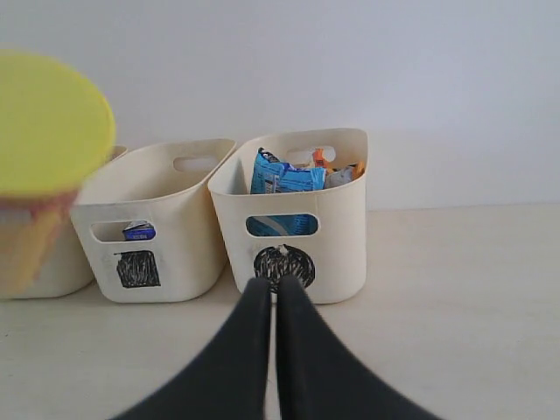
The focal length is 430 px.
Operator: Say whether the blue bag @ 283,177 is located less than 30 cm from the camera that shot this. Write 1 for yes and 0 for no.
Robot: 0
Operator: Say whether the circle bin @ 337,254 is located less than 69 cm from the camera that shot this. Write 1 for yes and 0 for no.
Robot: 1
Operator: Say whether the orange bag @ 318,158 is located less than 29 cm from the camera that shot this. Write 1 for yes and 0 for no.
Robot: 0
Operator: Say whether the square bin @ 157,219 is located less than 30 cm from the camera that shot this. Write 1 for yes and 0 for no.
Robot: 0
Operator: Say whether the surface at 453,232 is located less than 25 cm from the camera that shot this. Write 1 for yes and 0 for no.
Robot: 0
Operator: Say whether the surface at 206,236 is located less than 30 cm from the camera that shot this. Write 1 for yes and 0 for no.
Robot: 0
